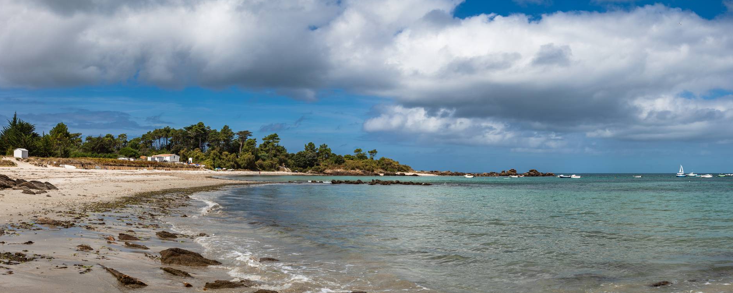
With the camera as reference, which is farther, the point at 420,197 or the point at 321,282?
the point at 420,197

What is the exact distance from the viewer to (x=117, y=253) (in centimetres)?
870

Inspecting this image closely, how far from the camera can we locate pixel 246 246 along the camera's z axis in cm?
1209

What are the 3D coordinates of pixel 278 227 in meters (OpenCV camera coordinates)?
(-3.60, 3.32, 16.45)

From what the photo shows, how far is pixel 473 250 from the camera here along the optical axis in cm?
1214

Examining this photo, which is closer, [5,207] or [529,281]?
[529,281]

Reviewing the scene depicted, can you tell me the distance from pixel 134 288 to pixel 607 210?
26501 mm

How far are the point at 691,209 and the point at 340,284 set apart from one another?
88.3ft

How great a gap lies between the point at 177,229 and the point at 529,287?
11504 mm

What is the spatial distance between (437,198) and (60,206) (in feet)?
92.4

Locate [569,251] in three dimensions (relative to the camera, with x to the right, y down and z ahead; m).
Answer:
(6.09, 3.17, 12.03)

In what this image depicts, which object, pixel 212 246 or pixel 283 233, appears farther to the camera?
pixel 283 233

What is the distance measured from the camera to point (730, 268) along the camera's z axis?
396 inches

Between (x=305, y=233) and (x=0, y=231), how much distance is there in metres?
8.57

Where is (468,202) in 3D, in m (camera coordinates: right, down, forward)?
(8.19, 4.49, 32.26)

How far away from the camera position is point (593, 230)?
53.8 ft

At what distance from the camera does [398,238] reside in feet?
46.9

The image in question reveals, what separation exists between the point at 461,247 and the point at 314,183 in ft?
189

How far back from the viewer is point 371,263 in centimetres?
1041

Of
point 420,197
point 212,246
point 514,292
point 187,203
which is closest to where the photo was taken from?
point 514,292

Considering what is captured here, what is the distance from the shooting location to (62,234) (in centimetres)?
1008

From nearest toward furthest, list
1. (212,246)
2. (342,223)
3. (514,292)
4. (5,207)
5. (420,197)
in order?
(514,292) → (212,246) → (5,207) → (342,223) → (420,197)

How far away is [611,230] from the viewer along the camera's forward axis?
649 inches
